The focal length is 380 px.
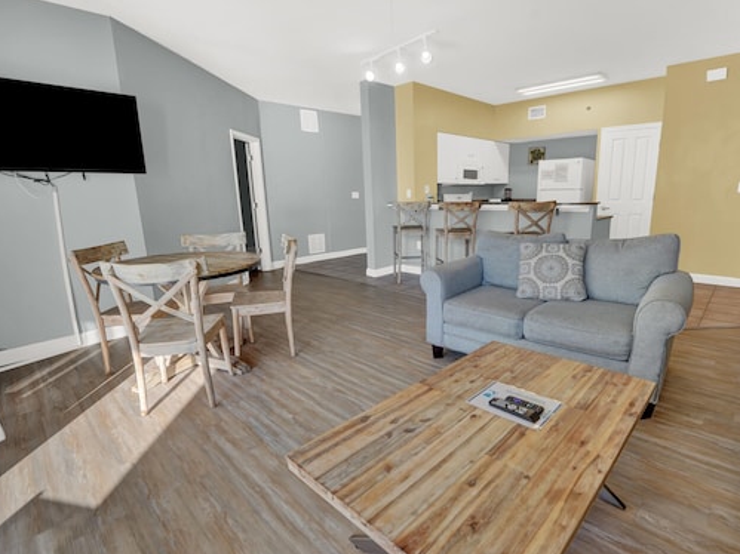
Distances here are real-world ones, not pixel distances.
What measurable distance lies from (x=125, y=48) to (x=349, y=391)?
11.4 ft

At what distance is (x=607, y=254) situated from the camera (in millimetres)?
2456

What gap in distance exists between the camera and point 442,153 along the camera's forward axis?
19.0ft

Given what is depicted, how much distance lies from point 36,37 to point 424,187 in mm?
4154

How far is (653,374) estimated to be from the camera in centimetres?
185

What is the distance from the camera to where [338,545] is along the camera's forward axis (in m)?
1.40

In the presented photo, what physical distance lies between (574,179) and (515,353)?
4.84 metres

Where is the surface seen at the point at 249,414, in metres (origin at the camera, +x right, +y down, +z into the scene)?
(-0.68, 0.79, 2.28)

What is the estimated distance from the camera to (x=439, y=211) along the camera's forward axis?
201 inches

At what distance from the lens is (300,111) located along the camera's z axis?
21.2ft

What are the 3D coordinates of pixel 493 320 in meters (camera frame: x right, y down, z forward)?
(0.81, 0.28, 2.42)

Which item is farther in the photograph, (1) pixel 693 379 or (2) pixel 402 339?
(2) pixel 402 339

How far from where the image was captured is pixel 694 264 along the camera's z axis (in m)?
4.49

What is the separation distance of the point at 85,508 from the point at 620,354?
2597mm

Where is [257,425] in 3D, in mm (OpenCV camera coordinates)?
(-602, 817, 2165)

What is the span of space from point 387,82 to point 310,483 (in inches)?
210

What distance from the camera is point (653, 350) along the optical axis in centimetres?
183

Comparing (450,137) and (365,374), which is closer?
(365,374)

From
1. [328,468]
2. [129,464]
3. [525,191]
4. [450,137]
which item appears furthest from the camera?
[525,191]

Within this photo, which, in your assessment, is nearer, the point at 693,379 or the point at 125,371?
the point at 693,379

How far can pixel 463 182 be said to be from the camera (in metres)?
6.23

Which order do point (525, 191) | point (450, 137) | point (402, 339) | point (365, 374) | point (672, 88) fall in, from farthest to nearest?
point (525, 191) → point (450, 137) → point (672, 88) → point (402, 339) → point (365, 374)

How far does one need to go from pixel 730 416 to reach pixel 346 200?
6.32m
